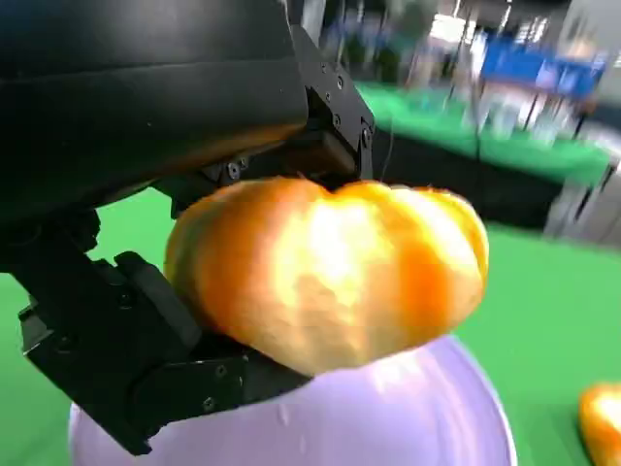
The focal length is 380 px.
I'd like the distance from the camera to the plate at pixel 388,416. Round it. Use a full sentence.
Answer:
Seen from the camera, the plate at pixel 388,416 lies at a depth of 19 centimetres.
I'd like the distance from the camera to the surface at 448,132. Round it. Use a full sentence.
Answer:
Seen from the camera, the surface at 448,132 lies at a depth of 88 centimetres.
I'd like the distance from the camera to the surface at 483,313. Round it. Use a full sentence.
Answer:
Seen from the camera, the surface at 483,313 lies at a depth of 30 centimetres.
I'd like the distance from the camera to the surface at 576,342. Round it. Use a full sentence.
Answer:
Seen from the camera, the surface at 576,342 lies at a depth of 28 centimetres.
I'd like the distance from the camera to the surface at 452,170. Round it. Use a full sentence.
Answer:
Seen from the camera, the surface at 452,170 lies at a depth of 92 centimetres.
I'd like the distance from the camera to the surface at 487,355. Round it. Use a full sentence.
Answer:
Seen from the camera, the surface at 487,355 lies at a depth of 25 centimetres.
is the camera less than 120 centimetres away from the surface at 479,113
Write 1 for yes and 0 for no.
Answer:
1
